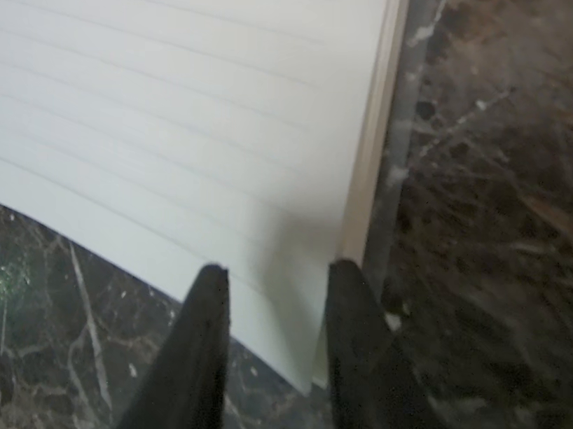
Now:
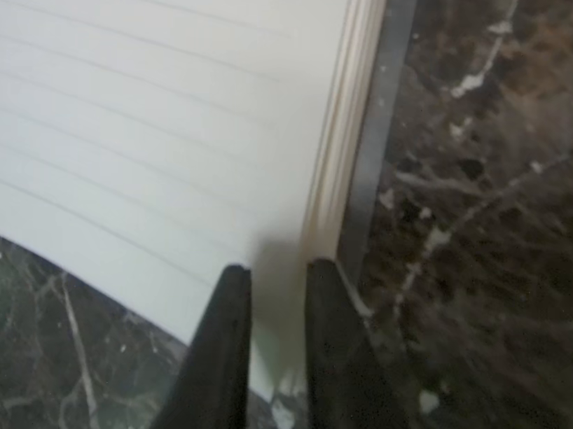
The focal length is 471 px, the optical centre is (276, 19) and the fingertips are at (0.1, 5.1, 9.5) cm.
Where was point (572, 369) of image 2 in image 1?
[516, 284]
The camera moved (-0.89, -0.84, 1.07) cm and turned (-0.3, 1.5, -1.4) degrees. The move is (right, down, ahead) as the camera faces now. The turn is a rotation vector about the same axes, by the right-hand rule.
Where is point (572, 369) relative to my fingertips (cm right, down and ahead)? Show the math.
Same point in image 1: (516, 284)
Lens distortion: small
Corrected for the turn = (516, 284) rotated by (0.3, -1.5, 1.4) degrees = (494, 283)
Disparity in y = 283 − 369 = -86 px
Pixels from centre = 283 − 19 = 264 px
Depth = (focal length × move down − pixels from centre × move ahead) ÷ disparity = (471 × (-0.84) − 264 × 1.07) ÷ (-86) = (-395.64 − 282.48) ÷ (-86) = -678.12 ÷ (-86) = 7.9 cm
Right of the camera ≈ 5.0 cm
Down from the camera ≈ 5.5 cm
Offset = (right, down, depth) − fingertips = (5.0, 5.5, 7.9) − (0.1, 5.1, 9.5) = (4.9, 0.4, -1.6) cm
Would closing now pinch that exact spot? maybe
